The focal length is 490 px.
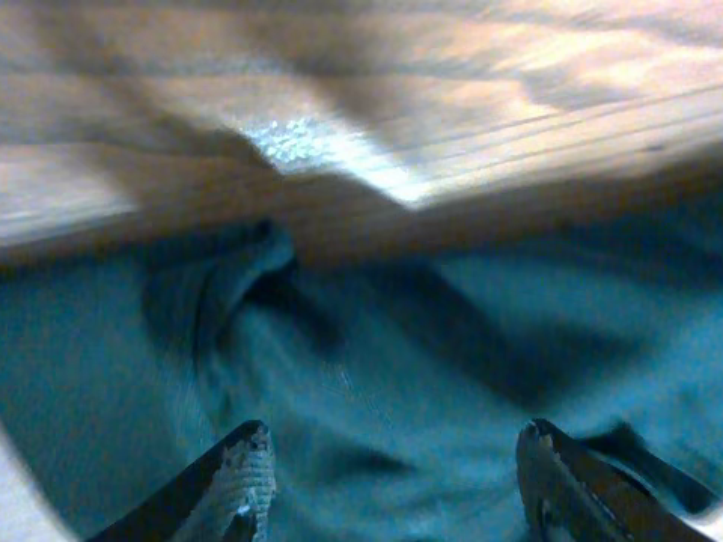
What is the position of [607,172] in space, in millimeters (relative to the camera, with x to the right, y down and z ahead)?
(81, -32, 154)

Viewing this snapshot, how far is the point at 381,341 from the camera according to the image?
0.135m

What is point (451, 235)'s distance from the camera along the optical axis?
0.493ft

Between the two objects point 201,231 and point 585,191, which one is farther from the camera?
point 585,191

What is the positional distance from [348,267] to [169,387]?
2.28 inches

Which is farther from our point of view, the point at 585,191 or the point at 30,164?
the point at 585,191

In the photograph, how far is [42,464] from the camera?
13.6 cm

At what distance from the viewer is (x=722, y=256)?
15.0 centimetres

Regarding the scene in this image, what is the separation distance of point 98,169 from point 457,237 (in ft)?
0.323

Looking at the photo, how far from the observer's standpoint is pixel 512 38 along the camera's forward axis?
13.1 cm

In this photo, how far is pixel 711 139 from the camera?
0.159 metres

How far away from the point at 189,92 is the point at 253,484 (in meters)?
0.089

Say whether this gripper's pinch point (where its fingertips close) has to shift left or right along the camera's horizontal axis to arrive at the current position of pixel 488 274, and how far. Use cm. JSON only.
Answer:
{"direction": "right", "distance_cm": 3.2}

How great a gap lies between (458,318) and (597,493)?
0.265ft

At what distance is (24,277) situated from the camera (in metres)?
0.124

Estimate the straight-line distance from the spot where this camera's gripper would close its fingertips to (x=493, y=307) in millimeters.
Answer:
62

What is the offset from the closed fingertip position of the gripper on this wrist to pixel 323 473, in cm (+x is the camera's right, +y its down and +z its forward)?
(-1.8, 2.8, 5.6)

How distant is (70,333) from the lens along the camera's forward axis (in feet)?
0.410

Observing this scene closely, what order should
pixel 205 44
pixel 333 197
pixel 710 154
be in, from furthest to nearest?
pixel 710 154
pixel 333 197
pixel 205 44

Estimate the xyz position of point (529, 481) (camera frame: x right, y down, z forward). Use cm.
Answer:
(3.1, 3.8, 8.6)

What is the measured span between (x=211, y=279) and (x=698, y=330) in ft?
0.485

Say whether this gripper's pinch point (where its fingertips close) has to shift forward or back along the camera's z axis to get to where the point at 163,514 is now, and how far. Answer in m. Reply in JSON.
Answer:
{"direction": "back", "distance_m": 0.034}

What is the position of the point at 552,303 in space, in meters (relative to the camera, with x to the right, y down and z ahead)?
(0.057, 0.010, 0.143)

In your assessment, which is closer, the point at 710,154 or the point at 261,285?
the point at 261,285

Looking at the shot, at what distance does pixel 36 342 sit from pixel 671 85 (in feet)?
0.638

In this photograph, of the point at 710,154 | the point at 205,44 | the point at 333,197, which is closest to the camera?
the point at 205,44

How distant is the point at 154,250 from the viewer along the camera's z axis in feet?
0.424
